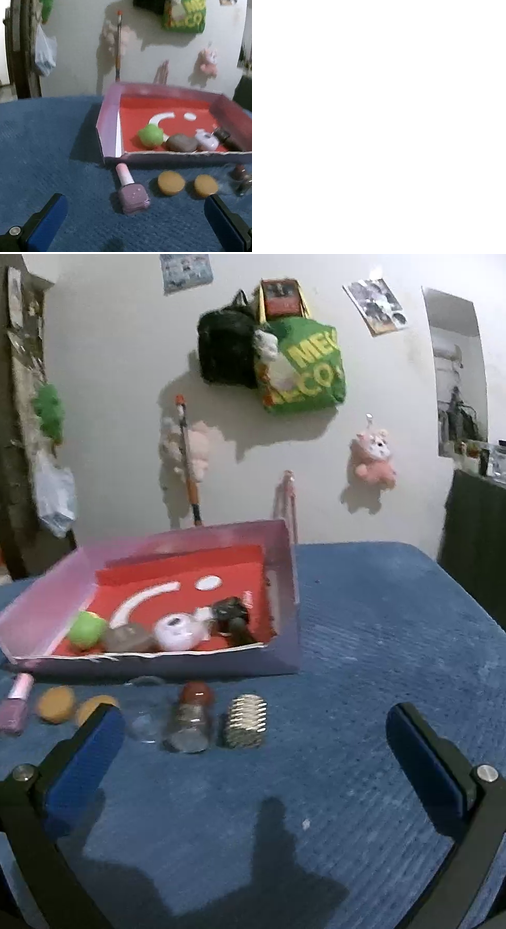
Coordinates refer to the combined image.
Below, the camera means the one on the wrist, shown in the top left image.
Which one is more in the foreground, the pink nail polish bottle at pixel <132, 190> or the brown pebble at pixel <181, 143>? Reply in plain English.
The pink nail polish bottle, by the look of it.

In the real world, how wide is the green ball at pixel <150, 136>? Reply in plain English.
About 4.4 centimeters, judging by the image.

